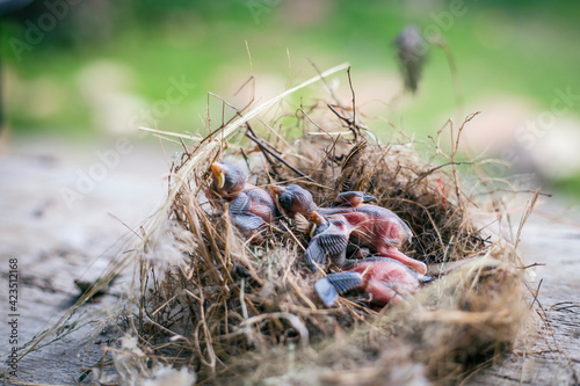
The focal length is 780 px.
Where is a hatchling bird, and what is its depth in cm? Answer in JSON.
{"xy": [356, 221], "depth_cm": 22.2}
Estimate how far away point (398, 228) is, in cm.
22.3
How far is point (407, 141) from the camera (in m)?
0.26
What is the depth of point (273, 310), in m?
0.20
